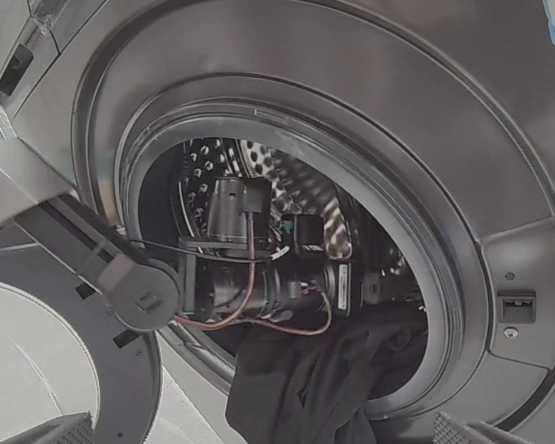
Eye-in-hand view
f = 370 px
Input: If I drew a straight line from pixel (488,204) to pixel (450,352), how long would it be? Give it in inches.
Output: 4.5
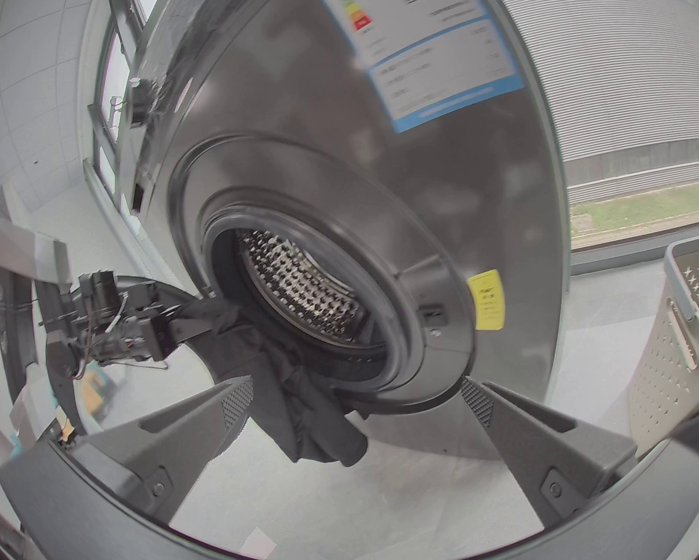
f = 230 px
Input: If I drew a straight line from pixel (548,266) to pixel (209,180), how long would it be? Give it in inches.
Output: 11.5
